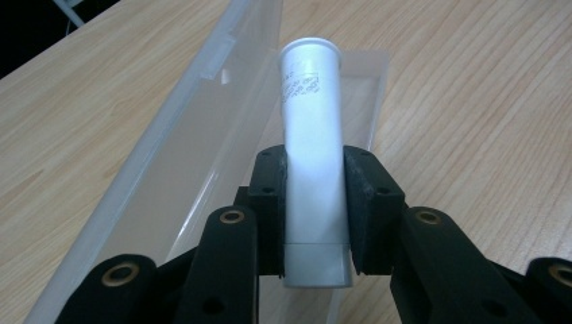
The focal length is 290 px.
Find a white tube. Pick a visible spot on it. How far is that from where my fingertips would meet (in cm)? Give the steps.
Where the fingertips would meet: at (311, 181), depth ≈ 11.4 cm
White tube: at (316, 245), depth ≈ 8.6 cm
Forward = object depth − fingertip depth = 8.6 − 11.4 = -2.8 cm
Right of the fingertips ≈ -0.1 cm
Down from the fingertips ≈ 1.7 cm
Straight-line distance = √(forward² + right² + down²) = √((-2.8)² + (-0.1)² + 1.7²) = 3.3 cm
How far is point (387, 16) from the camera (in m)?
0.216
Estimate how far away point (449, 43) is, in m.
0.186
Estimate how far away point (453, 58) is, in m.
0.179
